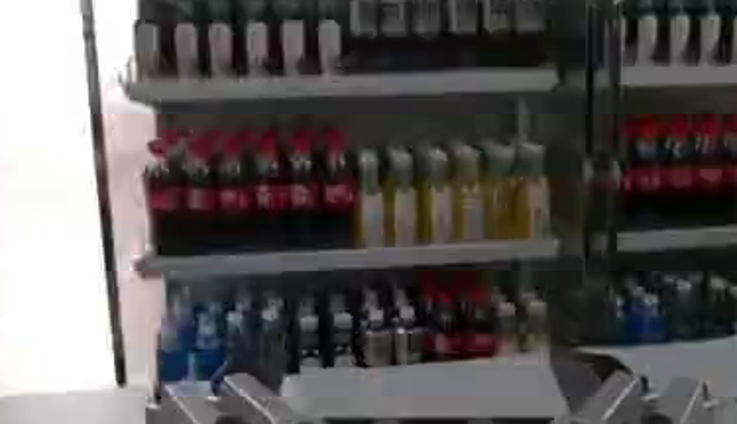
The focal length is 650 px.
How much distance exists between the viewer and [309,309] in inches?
57.42

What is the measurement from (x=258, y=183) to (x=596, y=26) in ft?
2.416

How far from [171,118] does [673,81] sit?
118.4 centimetres

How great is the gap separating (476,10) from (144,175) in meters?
0.774

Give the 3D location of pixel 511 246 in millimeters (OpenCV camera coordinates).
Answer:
(306, 73, 1377)

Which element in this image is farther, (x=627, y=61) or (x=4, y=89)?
(x=4, y=89)

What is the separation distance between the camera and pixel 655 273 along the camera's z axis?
154.9 centimetres

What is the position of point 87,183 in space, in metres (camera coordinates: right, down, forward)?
(-0.825, -0.084, 1.919)

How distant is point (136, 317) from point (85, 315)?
39.8cm

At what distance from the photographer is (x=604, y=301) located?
129.7 centimetres

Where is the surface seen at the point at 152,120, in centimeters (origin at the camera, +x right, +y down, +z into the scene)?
(-54.8, -23.2, 165.3)

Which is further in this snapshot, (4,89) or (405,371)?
(4,89)

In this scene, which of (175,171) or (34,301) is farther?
(34,301)

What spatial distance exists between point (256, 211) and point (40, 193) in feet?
3.018

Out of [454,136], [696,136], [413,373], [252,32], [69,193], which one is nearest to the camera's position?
[413,373]

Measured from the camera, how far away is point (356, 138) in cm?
168.0

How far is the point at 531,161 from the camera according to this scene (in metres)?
1.390

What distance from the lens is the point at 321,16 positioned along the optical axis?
1337 mm

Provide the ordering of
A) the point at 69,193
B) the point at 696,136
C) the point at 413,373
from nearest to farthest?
the point at 413,373 < the point at 696,136 < the point at 69,193

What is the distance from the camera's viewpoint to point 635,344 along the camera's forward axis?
144.4cm

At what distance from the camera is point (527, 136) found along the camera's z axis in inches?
68.16

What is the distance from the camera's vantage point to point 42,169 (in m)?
1.905

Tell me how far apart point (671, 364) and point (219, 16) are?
3.519ft
